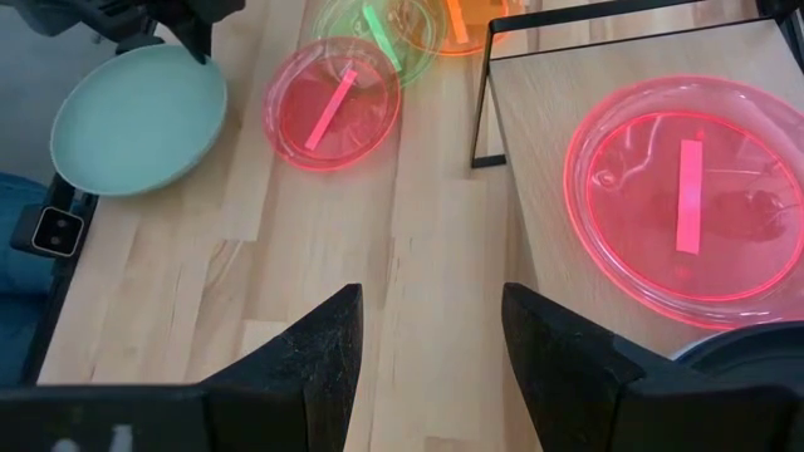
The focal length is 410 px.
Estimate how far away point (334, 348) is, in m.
0.073
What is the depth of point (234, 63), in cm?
49.7
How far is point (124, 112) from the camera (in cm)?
47.1
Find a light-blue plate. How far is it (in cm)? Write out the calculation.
Location: (138, 124)
Endpoints: (54, 164), (223, 79)
Size in pixels = √((223 - 54)² + (164 - 79)²) = 189 px
Physical size ≈ 20.2 cm
Depth = focal length · physical size / size in pixels = 410 · 20.2 / 189 = 43.8 cm
